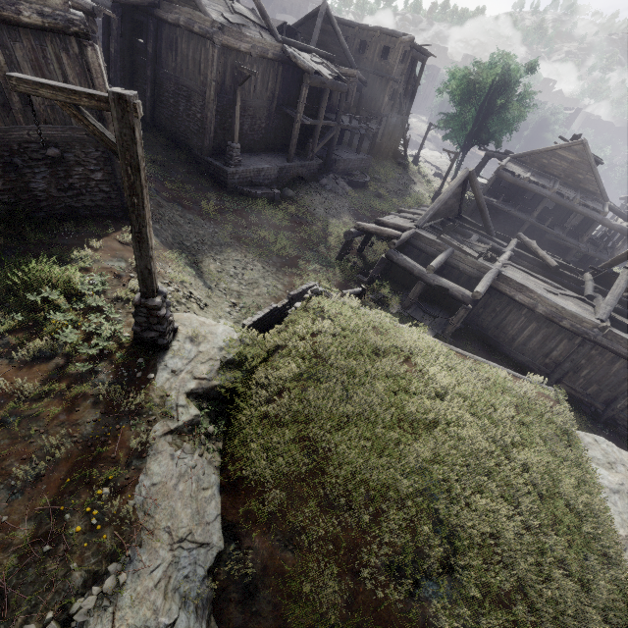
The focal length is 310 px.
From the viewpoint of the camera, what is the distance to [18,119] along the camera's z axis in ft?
26.3

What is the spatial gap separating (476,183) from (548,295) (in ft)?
27.0

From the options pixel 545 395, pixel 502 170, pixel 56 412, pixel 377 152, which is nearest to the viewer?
pixel 56 412

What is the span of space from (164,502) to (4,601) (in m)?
1.86

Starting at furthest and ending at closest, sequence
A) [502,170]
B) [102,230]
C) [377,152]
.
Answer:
1. [377,152]
2. [502,170]
3. [102,230]

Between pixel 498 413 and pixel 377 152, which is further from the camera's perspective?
pixel 377 152

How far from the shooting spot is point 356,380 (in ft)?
22.7

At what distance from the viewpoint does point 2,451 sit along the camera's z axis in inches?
190

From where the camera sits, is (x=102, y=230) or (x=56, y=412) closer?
(x=56, y=412)

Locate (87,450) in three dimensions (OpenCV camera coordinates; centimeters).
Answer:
(-373, 226, 518)

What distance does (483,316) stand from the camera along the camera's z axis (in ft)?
52.1

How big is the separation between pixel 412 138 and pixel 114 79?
5846 cm

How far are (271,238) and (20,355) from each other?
38.7 feet

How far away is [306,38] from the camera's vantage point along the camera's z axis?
2627 centimetres

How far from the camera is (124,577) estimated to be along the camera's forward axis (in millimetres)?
4195

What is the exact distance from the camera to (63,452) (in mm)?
5035

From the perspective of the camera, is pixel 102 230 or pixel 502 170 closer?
pixel 102 230

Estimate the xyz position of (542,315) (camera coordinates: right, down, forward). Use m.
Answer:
(10.45, 0.07, 14.38)

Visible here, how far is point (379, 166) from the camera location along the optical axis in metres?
31.7

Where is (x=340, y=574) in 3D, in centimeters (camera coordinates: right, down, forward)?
(41, 397, 479)

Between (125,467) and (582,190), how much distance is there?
3585cm

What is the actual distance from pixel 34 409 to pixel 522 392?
11237 millimetres

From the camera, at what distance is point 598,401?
14109mm
